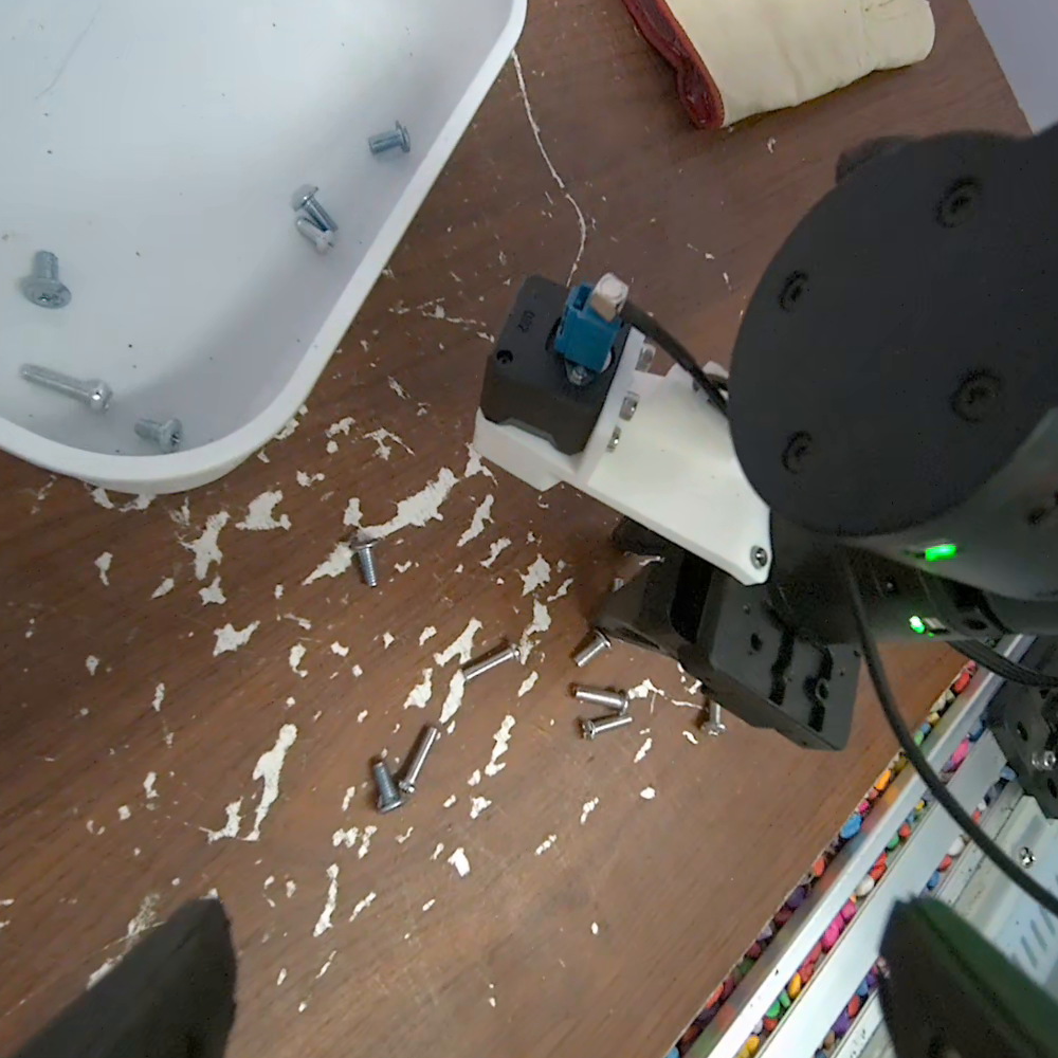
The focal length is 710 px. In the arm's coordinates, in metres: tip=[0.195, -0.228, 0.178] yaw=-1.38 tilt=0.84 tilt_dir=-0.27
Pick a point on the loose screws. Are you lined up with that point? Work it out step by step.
Loose screws: pixel (388, 794)
Going straight down, the gripper lands at: (332, 816)
Gap right in the picture ≈ 0.018 m
Gap up in the picture ≈ 0.006 m
Picture right, in the arm's axes = (cos(yaw), sin(yaw)) = (cos(-1.38), sin(-1.38)) = (0.190, -0.982)
Picture up, in the arm's axes = (-sin(yaw), cos(yaw)) = (0.982, 0.190)
Move = gap right × picture right + gap up × picture up = 0.018 × (0.190, -0.982) + 0.006 × (0.982, 0.190) = (0.009, -0.017) m
New position = tip + move = (0.195, -0.228) + (0.009, -0.017) = (0.204, -0.245) m
Distance to move = √(0.009² + (-0.017)²) = 0.019 m
Lined up (within 0.02 m)? 0.019 < 0.02, so yes
